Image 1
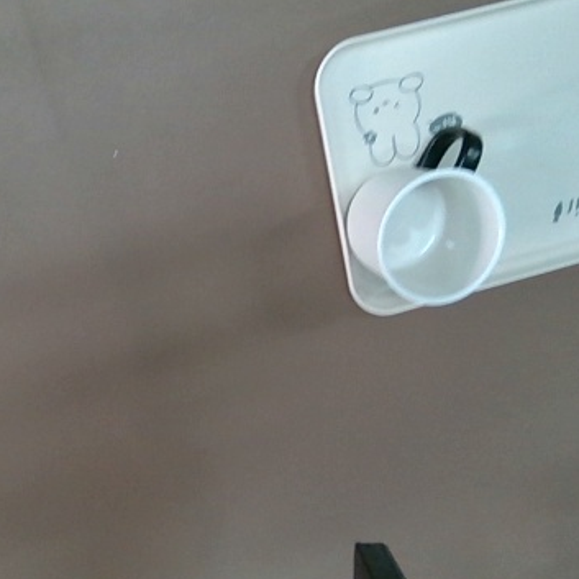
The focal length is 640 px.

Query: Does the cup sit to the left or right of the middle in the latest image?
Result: Right.
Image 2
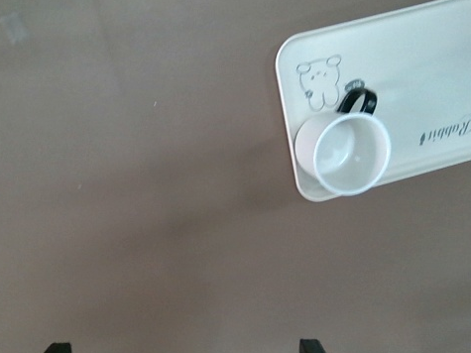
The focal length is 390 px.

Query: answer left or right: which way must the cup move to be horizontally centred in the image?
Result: Left.
